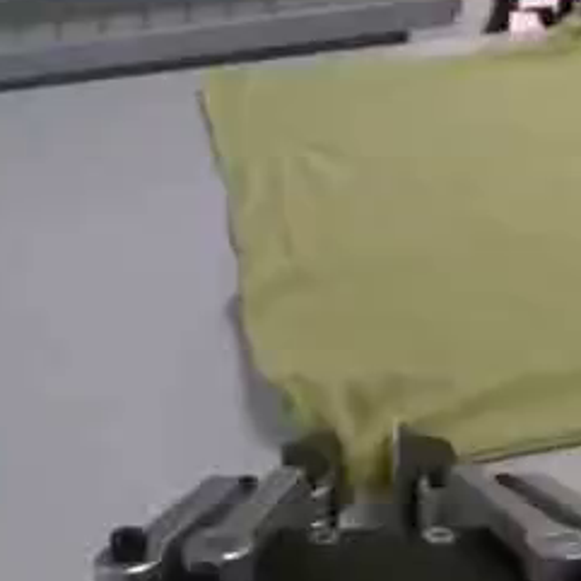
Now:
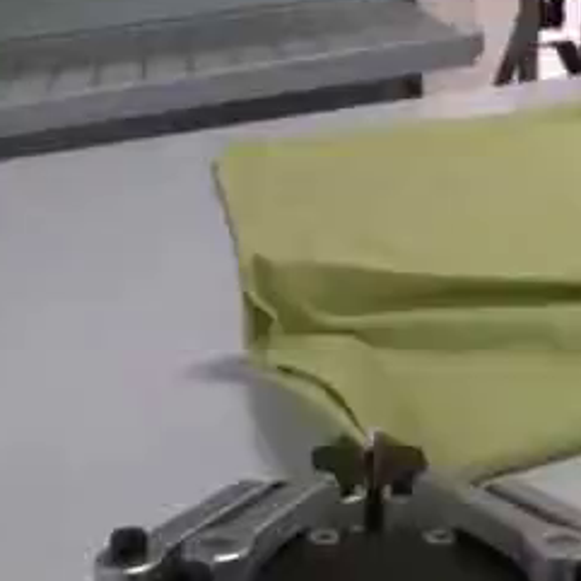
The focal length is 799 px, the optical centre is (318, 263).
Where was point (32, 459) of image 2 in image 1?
[55, 290]
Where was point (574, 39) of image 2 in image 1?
[553, 5]
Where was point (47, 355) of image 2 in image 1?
[63, 226]
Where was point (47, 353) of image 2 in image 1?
[63, 225]
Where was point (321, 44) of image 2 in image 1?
[311, 2]
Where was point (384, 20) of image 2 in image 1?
out of view
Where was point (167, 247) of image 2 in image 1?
[161, 155]
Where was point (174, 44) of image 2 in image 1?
out of view
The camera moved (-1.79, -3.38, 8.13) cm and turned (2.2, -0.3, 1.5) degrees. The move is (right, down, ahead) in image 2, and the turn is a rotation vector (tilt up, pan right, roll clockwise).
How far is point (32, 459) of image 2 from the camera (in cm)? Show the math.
Match in image 1: (55, 290)
Lens distortion: small
Corrected for the turn = (55, 290) rotated by (-2.2, 0.3, -1.5) degrees = (60, 328)
Shift in y = 328 − 459 = -131 px
Pixels from centre = 328 − 263 = 65 px
Depth = (focal length × move down − pixels from centre × move ahead) ÷ shift = (799 × (-3.38) − 65 × 8.13) ÷ (-131) = (-2700.62 − 528.45) ÷ (-131) = -3229.07 ÷ (-131) = 24.6 cm
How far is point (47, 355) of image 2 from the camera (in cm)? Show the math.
Match in image 1: (63, 226)
Lens distortion: small
Corrected for the turn = (63, 226) rotated by (-2.2, 0.3, -1.5) degrees = (67, 263)
Shift in y = 263 − 355 = -92 px
Pixels from centre = 263 − 263 = 0 px
Depth = (focal length × move down − pixels from centre × move ahead) ÷ shift = (799 × (-3.38) − 0 × 8.13) ÷ (-92) = (-2700.62 − 0) ÷ (-92) = -2700.62 ÷ (-92) = 29.4 cm
